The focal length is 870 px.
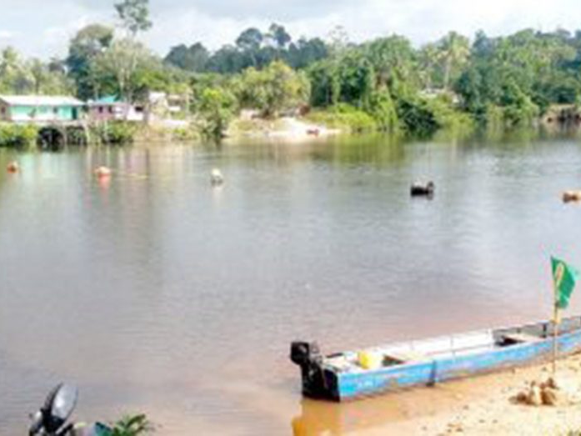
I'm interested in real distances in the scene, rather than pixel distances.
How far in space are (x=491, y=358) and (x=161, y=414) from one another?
708 cm

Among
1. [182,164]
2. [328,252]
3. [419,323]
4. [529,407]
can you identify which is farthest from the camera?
[182,164]

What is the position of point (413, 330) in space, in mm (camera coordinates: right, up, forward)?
(3180, -2921, 22640)

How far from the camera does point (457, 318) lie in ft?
77.7

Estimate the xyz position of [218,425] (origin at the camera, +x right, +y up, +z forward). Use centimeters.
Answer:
(-139, -401, 1693)

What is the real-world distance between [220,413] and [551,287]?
13.5m

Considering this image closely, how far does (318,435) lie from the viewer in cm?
1657

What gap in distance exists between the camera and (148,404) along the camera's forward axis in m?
18.0

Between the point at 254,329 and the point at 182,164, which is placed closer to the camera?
the point at 254,329

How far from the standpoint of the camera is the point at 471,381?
732 inches

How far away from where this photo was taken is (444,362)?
18186 mm

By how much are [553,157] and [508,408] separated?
194 ft

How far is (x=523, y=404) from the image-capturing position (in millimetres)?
16480

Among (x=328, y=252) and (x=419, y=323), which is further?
(x=328, y=252)

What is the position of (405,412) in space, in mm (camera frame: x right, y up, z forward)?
(2268, -3829, 17201)

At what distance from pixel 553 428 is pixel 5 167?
58.0m

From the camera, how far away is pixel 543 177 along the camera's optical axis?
188 ft

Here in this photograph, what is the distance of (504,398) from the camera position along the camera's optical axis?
17170mm

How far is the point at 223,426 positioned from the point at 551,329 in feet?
27.1

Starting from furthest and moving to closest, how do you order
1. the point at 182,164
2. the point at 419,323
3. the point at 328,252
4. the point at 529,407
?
the point at 182,164, the point at 328,252, the point at 419,323, the point at 529,407

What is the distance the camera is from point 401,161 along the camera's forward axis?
231 feet

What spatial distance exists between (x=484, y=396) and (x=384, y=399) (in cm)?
208

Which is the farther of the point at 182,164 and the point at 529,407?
the point at 182,164
